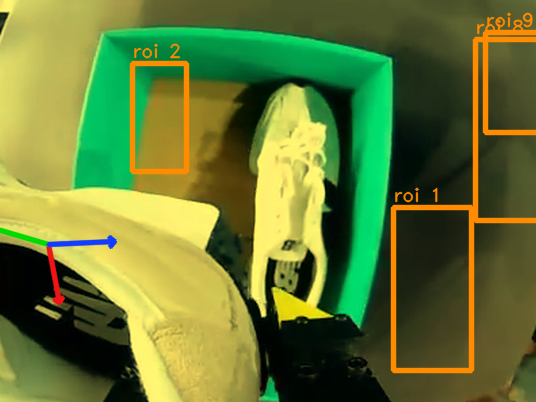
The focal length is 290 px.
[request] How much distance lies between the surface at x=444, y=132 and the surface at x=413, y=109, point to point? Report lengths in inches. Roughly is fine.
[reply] 3 inches
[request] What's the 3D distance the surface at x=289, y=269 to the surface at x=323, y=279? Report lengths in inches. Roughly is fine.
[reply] 2 inches
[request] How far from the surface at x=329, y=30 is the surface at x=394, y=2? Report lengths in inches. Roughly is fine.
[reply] 6 inches
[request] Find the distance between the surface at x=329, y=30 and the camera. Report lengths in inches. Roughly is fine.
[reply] 15 inches
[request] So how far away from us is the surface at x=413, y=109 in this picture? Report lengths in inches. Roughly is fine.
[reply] 15 inches
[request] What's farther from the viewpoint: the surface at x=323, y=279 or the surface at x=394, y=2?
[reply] the surface at x=394, y=2
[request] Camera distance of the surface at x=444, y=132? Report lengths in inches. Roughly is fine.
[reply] 15 inches
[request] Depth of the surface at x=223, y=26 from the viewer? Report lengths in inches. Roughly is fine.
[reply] 14 inches
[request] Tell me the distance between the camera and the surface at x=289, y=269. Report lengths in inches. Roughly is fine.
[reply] 13 inches
